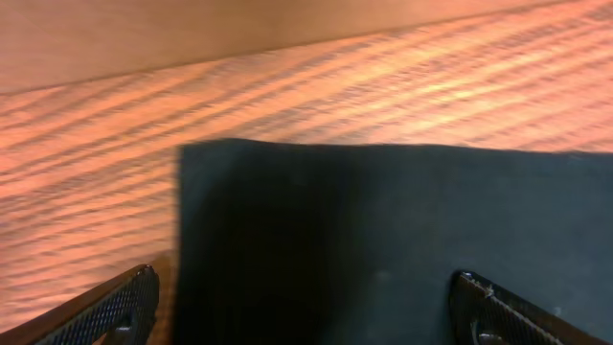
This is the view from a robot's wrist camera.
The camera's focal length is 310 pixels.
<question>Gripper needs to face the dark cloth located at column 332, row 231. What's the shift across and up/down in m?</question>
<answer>right 0.010 meters, up 0.006 meters</answer>
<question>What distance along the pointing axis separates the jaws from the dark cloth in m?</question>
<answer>0.018 meters</answer>
